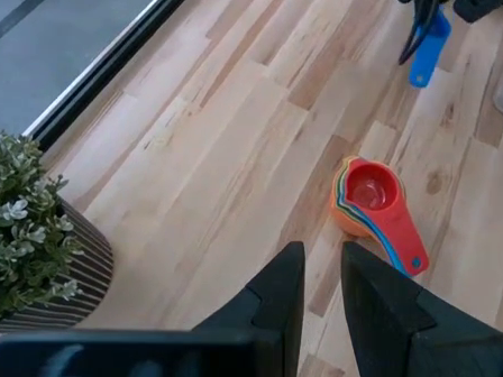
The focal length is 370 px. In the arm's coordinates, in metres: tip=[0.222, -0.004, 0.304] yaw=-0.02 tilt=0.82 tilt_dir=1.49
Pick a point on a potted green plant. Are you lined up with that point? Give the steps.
Potted green plant: pixel (23, 266)
Where the gripper would land if lowered vertically: (283, 345)
Error right in the image ≈ -0.193 m
Error up in the image ≈ 0.038 m
Image right, in the arm's axes = (cos(yaw), sin(yaw)) = (cos(-0.02), sin(-0.02)) = (1.000, -0.020)
Image up, in the arm's axes = (-sin(yaw), cos(yaw)) = (0.020, 1.000)
Move = error right × image right + error up × image up = -0.193 × (1.000, -0.020) + 0.038 × (0.020, 1.000) = (-0.192, 0.042) m
Goal = tip + move = (0.222, -0.004) + (-0.192, 0.042) = (0.030, 0.038) m
Length of the move = √((-0.192)² + 0.042²) = 0.197 m
Lined up (within 0.02 m)? 0.197 ≥ 0.02, so no
